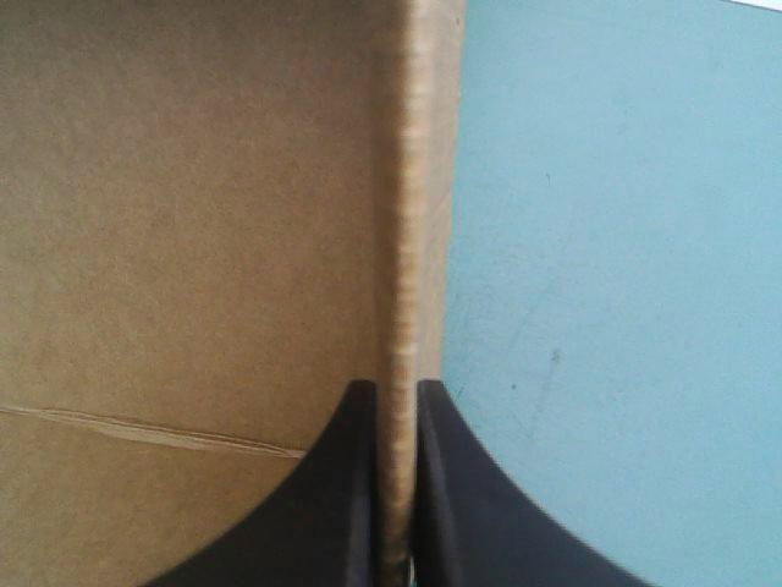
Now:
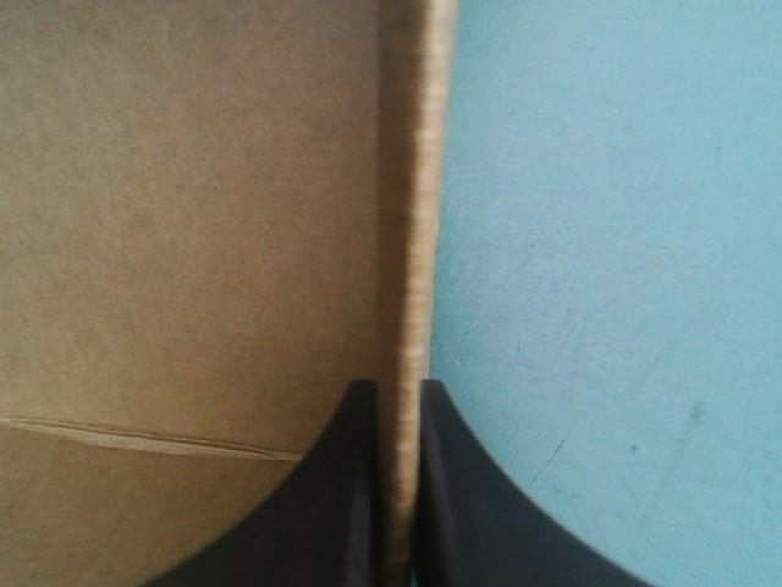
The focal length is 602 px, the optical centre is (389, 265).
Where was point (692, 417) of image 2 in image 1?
[552, 360]
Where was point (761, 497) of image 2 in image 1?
[610, 411]
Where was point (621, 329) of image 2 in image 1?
[496, 304]
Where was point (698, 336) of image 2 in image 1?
[550, 303]
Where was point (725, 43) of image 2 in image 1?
[545, 109]
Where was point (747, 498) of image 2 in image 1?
[599, 413]
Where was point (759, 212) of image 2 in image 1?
[581, 215]
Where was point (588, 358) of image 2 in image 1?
[475, 328]
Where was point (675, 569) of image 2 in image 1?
[553, 472]
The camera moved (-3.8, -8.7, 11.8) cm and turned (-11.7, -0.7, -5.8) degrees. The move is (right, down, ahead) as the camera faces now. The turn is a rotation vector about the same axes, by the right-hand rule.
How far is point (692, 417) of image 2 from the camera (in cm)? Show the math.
Same point in image 1: (552, 360)
Lens distortion: small
Without the rotation = (552, 360) rotated by (11.7, 0.7, 5.8) degrees = (553, 253)
Shift in y = 253 - 417 = -164 px
Pixels from centre = 253 - 265 = -12 px
Depth = (focal length * move down - pixels from centre * move ahead) / shift = (602 * (-8.7) - (-12) * 11.8) / (-164) = (-5237.4 - (-141.6)) / (-164) = -5095.8 / (-164) = 31.1 cm
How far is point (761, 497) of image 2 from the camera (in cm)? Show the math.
Same point in image 1: (610, 411)
Lens distortion: small
Without the rotation = (610, 411) rotated by (11.7, 0.7, 5.8) degrees = (602, 307)
Shift in y = 307 - 497 = -190 px
Pixels from centre = 307 - 265 = 42 px
Depth = (focal length * move down - pixels from centre * move ahead) / shift = (602 * (-8.7) - 42 * 11.8) / (-190) = (-5237.4 - 495.6) / (-190) = -5733 / (-190) = 30.2 cm
